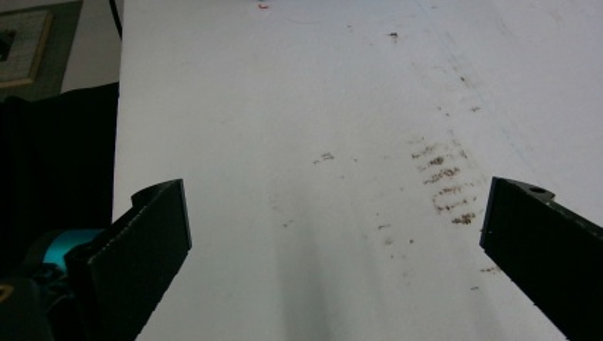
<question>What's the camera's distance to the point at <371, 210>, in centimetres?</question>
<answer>About 21.4cm.</answer>
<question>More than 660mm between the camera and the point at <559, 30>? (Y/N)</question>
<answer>N.</answer>
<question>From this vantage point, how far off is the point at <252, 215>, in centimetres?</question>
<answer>About 21.8cm.</answer>
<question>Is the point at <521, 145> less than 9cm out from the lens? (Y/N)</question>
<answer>N.</answer>
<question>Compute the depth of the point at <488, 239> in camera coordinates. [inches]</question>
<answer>About 3.7in.</answer>
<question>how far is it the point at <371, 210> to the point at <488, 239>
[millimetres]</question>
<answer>About 120mm.</answer>
